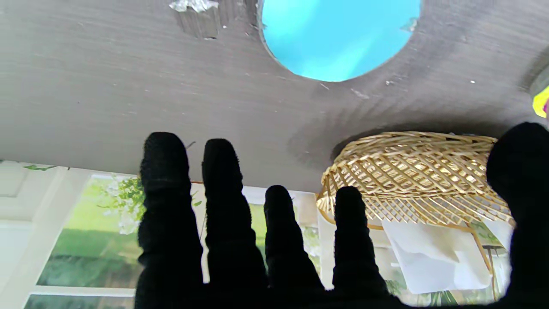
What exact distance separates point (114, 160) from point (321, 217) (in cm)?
44.6

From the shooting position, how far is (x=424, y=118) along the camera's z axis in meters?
0.24

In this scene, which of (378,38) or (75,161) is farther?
(75,161)

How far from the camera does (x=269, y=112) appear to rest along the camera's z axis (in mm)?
243

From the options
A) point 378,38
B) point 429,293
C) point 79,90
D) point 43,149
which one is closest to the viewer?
point 378,38

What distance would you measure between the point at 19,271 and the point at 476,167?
0.72m

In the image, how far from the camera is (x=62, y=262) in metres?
0.43

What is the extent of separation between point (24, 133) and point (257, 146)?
1.101ft

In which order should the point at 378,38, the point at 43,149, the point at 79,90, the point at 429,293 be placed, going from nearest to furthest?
the point at 378,38 → the point at 79,90 → the point at 43,149 → the point at 429,293

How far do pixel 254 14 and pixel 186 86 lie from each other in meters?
0.10

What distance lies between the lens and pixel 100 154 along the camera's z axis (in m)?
0.39

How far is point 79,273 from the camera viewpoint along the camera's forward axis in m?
0.43

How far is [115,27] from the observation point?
0.517 feet

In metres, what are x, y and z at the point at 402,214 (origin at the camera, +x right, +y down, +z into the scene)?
(0.213, 0.109, 0.407)

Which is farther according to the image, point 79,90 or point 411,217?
point 411,217

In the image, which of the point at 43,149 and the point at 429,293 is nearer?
the point at 43,149

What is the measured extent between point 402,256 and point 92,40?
2.209ft

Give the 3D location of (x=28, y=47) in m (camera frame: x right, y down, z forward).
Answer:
(-0.194, -0.080, 0.176)

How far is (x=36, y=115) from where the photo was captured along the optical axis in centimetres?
27.4

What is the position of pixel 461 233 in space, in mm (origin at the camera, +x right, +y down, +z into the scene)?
(506, 226, 646)

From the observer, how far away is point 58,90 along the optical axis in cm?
22.7

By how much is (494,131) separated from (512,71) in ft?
0.35

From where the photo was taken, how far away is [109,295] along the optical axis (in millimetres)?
426
